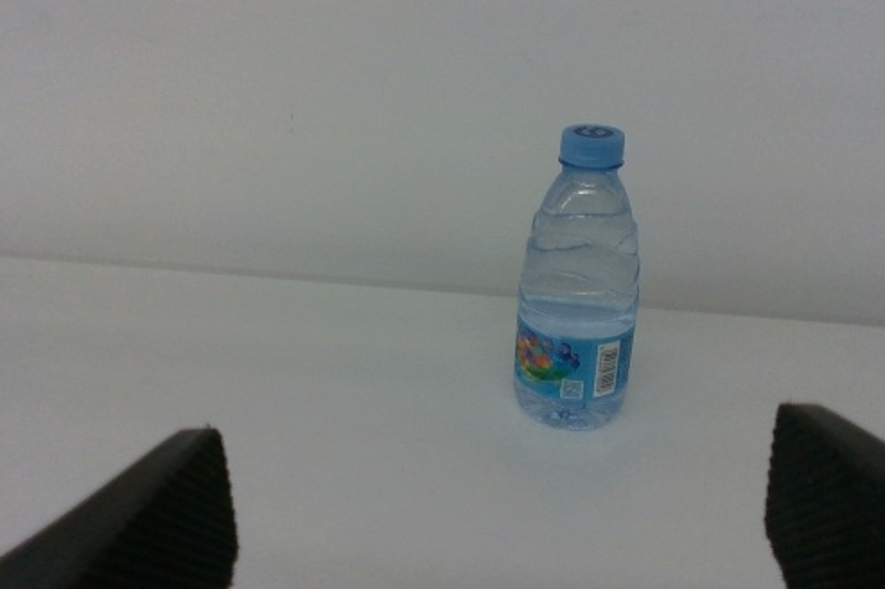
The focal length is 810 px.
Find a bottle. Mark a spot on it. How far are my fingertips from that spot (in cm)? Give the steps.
Where the fingertips would meet: at (509, 501), depth ≈ 11.9 cm
Bottle: at (582, 257), depth ≈ 44.3 cm
Forward = object depth - fingertip depth = 44.3 - 11.9 = 32.4 cm
Right of the fingertips ≈ 6.0 cm
Down from the fingertips ≈ -4.5 cm
Total distance = √(forward² + right² + down²) = √(32.4² + 6.0² + (-4.5)²) = 33.3 cm
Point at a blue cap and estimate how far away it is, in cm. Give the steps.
Pixel: (589, 142)
Opposite edges: (560, 147), (623, 147)
Apparent span = 623 - 560 = 63 px
Real span ≈ 3.4 cm
Distance = focal length · real span / apparent span = 810 · 3.4 / 63 = 43.7 cm
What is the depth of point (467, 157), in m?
0.65
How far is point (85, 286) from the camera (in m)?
0.60
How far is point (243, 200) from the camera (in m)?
0.68
